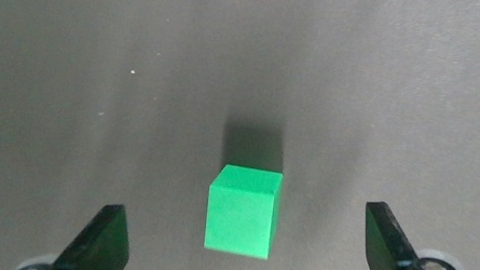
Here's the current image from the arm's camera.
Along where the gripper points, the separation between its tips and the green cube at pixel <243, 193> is 0.050m.
